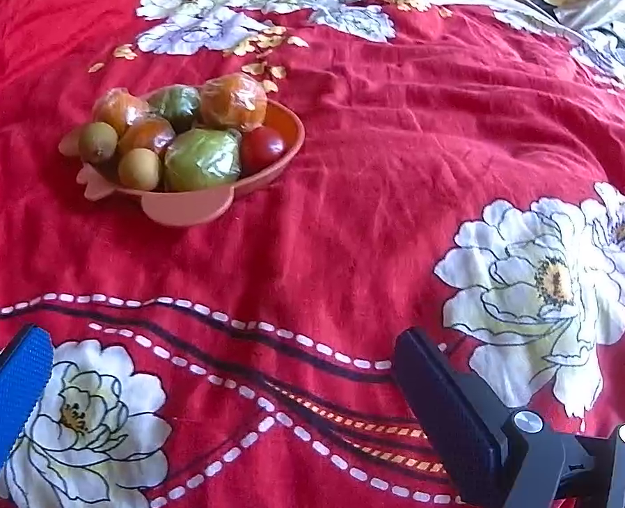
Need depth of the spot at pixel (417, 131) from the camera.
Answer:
Roughly 28.6 centimetres from the viewpoint.
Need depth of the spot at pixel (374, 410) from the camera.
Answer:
Roughly 16.0 centimetres from the viewpoint.
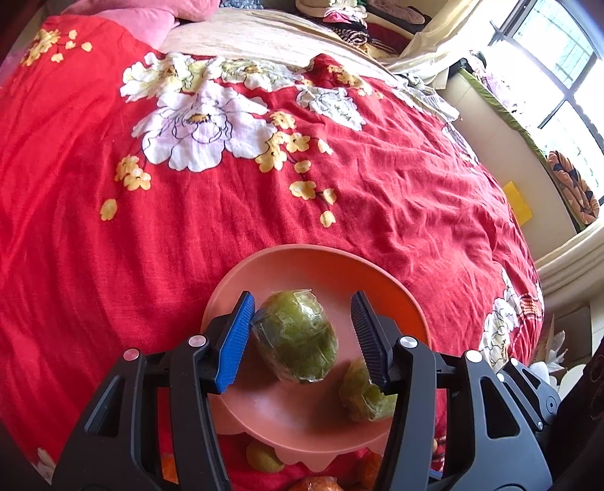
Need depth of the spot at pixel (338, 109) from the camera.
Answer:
Roughly 27.8 centimetres from the viewpoint.
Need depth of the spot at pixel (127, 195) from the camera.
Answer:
Roughly 13.5 centimetres from the viewpoint.
